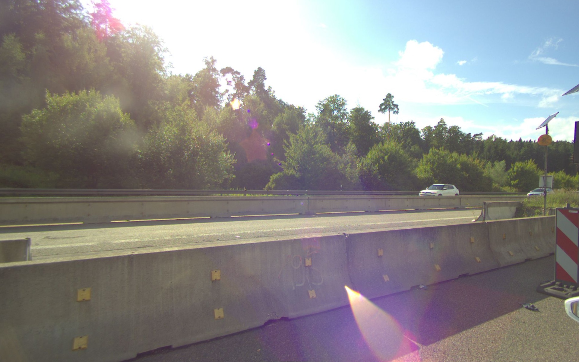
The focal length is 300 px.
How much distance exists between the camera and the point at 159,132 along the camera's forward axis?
2417 cm

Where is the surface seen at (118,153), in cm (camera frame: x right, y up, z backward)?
(-1290, 216, -2207)

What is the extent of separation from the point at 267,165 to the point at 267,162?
392 millimetres

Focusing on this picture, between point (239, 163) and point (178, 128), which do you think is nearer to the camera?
point (178, 128)

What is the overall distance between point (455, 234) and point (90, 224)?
9139 millimetres

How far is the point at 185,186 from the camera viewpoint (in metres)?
25.7

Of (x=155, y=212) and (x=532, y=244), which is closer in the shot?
(x=532, y=244)

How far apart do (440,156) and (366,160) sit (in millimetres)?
17031

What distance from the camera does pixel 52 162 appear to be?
733 inches

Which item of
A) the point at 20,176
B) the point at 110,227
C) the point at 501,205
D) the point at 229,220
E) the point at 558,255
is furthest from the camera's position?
the point at 20,176

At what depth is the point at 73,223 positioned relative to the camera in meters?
8.66

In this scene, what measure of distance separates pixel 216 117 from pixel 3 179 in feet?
86.8

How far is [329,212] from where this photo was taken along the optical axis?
43.2 feet

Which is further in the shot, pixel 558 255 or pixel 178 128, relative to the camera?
pixel 178 128

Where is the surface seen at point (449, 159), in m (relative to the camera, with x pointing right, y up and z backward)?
(23.75, 3.40, -44.72)

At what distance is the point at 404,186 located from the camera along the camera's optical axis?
122 ft

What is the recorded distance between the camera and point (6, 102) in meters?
32.4

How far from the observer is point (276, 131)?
2160 inches

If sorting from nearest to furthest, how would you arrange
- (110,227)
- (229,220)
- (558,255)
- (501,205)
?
(558,255) → (110,227) → (229,220) → (501,205)

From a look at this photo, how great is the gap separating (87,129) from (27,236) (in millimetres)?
16124

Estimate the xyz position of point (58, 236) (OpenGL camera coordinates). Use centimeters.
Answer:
(-528, -116, -673)

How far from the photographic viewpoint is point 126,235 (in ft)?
22.7

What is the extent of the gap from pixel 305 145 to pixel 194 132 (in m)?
10.8
